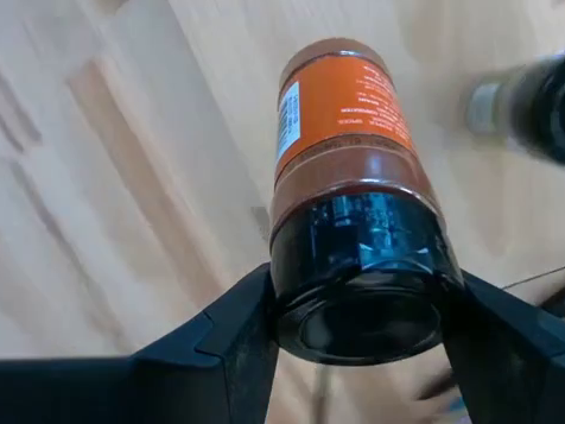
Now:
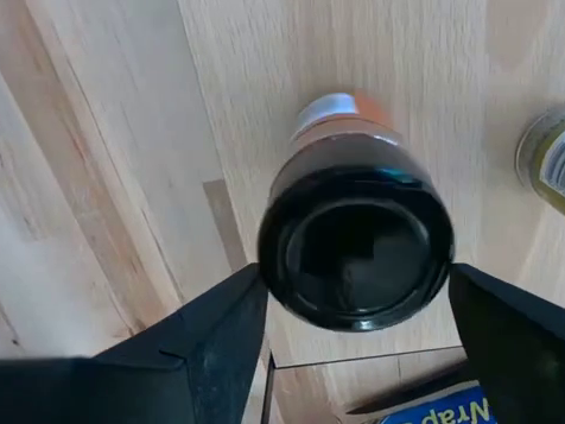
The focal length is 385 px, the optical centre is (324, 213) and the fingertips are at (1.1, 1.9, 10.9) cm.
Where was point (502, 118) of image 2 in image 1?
[439, 98]
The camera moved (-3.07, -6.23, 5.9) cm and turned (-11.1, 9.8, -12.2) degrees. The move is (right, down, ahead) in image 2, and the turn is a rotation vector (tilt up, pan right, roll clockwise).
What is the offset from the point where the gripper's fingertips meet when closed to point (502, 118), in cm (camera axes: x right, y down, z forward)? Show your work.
In image 1: (439, 98)
Lens distortion: small
Corrected for the turn = (439, 98) rotated by (11.1, -9.8, 12.2) degrees = (406, 40)
Disparity in x = 406 − 502 = -96 px
Pixels from centre = 406 − 324 = 82 px
Depth = (focal length × move right − pixels from centre × move ahead) ÷ disparity = (385 × (-3.07) − 82 × 5.9) ÷ (-96) = (-1181.95 − 483.8) ÷ (-96) = -1665.75 ÷ (-96) = 17.4 cm
Right of the camera = (x − centre x) × depth ÷ focal length = (502 − 324) × 17.4 ÷ 385 = 8.0 cm
Down from the camera = (y − centre y) × depth ÷ focal length = (118 − 213) × 17.4 ÷ 385 = -4.3 cm
From the fingertips = (right, down, depth) − fingertips = (8.0, -4.3, 17.4) − (1.1, 1.9, 10.9) = (6.9, -6.2, 6.5) cm
Would the fingertips close on that exact spot? no
